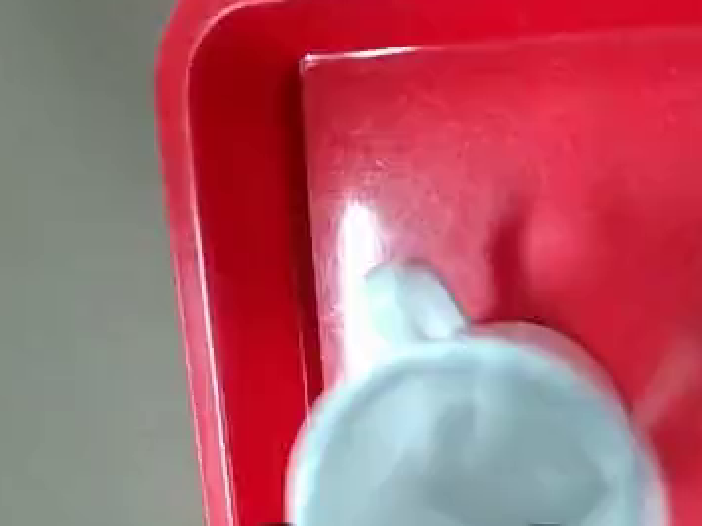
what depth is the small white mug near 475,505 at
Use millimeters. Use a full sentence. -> The range from the camera to the small white mug near 475,505 is 197 mm.
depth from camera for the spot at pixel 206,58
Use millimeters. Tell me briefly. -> The spot at pixel 206,58 sits 218 mm from the camera.
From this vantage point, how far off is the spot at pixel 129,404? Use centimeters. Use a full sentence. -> Looking through the camera, the spot at pixel 129,404 is about 30.6 cm away.
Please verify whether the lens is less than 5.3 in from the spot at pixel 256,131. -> No
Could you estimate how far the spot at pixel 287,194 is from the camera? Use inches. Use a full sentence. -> In camera coordinates, the spot at pixel 287,194 has a depth of 9.6 in.
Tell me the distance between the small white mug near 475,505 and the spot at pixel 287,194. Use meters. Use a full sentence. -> The distance separating the small white mug near 475,505 and the spot at pixel 287,194 is roughly 0.109 m.
